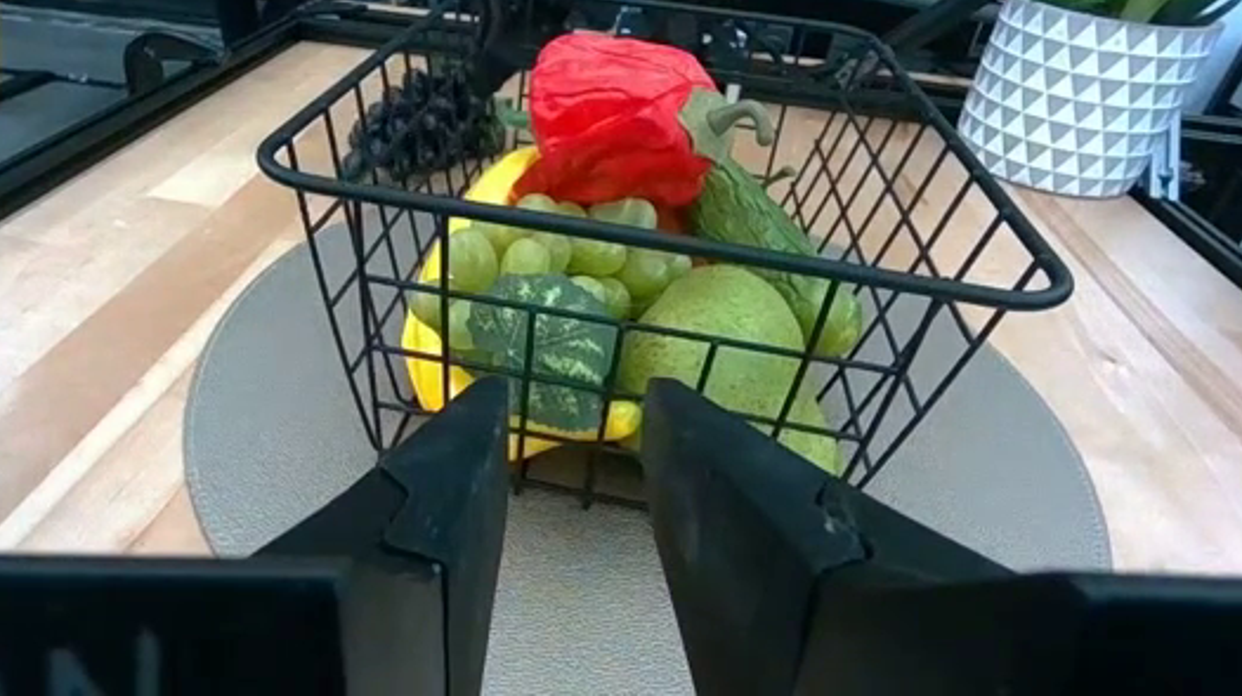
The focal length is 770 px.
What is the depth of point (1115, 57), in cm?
49.6
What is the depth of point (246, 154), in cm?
53.5
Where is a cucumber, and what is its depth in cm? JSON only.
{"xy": [735, 213], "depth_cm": 31.7}
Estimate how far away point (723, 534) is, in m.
0.074
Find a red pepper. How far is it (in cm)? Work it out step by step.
Location: (610, 83)
Opposite edges: (528, 112), (683, 129)
Size in pixels = sqrt((683 - 528)**2 + (129 - 112)**2) = 156 px
True size ~ 6.3 cm
Depth = focal length * true size / size in pixels = 770 * 6.3 / 156 = 31.1 cm
